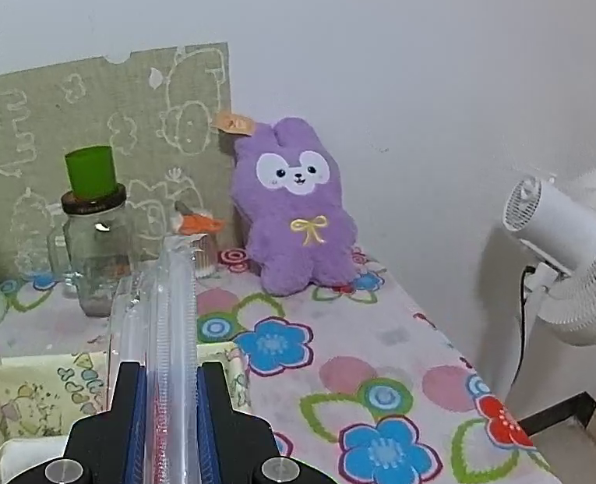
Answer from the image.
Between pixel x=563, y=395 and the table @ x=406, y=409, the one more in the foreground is the table @ x=406, y=409.
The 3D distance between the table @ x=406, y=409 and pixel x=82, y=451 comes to 34.8cm.
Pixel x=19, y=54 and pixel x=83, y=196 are 22.2cm apart.
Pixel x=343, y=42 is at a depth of 61.5cm.
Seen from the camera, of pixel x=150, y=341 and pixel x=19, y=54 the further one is pixel x=19, y=54.
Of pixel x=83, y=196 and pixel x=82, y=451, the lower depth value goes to pixel x=82, y=451.
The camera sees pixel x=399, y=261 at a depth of 77.8cm.
